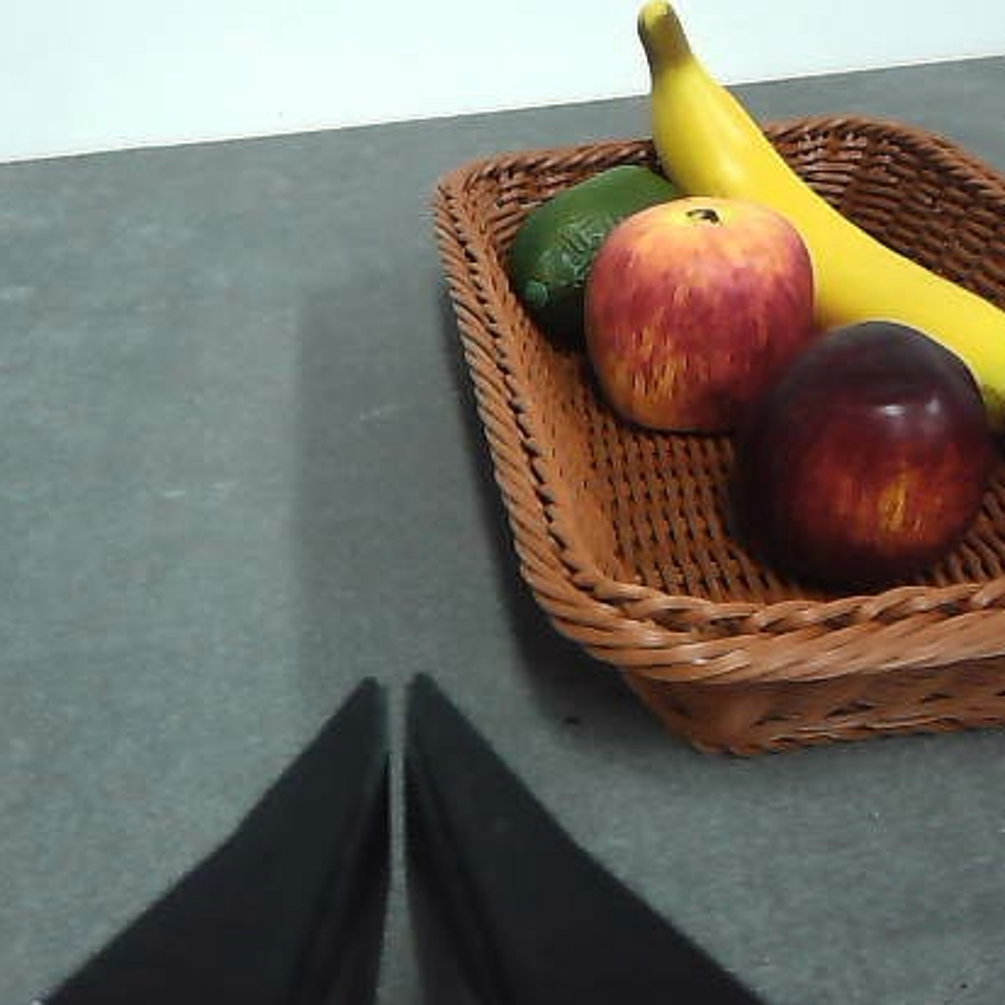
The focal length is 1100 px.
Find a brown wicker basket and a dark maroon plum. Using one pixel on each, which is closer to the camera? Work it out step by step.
Brown wicker basket: pixel (748, 641), depth ~ 20.8 cm
Dark maroon plum: pixel (869, 453), depth ~ 26.3 cm
Depths: 20.8 < 26.3
Closer to the camera: brown wicker basket
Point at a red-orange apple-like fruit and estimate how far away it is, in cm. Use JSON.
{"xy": [697, 310], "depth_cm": 32.1}
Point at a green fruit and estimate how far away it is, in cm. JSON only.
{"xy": [577, 239], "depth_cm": 38.6}
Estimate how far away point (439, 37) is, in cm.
69.1
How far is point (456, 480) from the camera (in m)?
0.367
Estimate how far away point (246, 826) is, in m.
0.090
